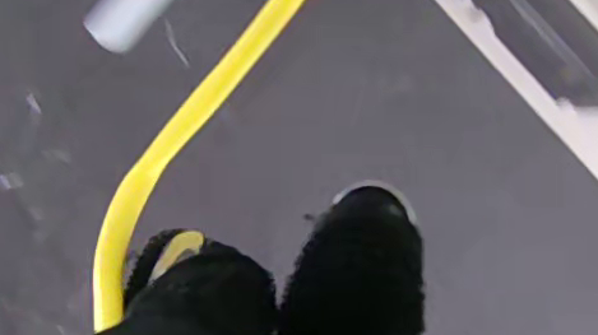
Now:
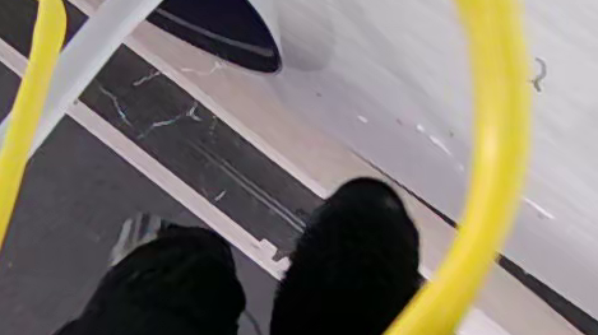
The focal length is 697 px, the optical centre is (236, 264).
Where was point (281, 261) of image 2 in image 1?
[476, 21]
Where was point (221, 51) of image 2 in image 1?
out of view
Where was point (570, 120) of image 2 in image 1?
out of view
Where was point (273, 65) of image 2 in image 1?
out of view
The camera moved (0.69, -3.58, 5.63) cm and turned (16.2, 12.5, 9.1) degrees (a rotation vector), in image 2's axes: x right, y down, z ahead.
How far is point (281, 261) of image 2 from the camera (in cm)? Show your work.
In image 1: (476, 21)
Lens distortion: small
Without the rotation = (476, 21) rotated by (-16.2, -12.5, -9.1) degrees = (284, 213)
Disparity in y = 213 − 261 = -48 px
Pixels from centre = 213 − 264 = -51 px
Depth = (focal length × move down − pixels from centre × move ahead) / disparity = (697 × (-3.58) − (-51) × 5.63) / (-48) = (-2495.26 − (-287.13)) / (-48) = -2208.13 / (-48) = 46.0 cm
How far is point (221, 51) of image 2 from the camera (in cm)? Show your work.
In image 1: out of view, so can't triangulate
Depth ≈ 32.0 cm
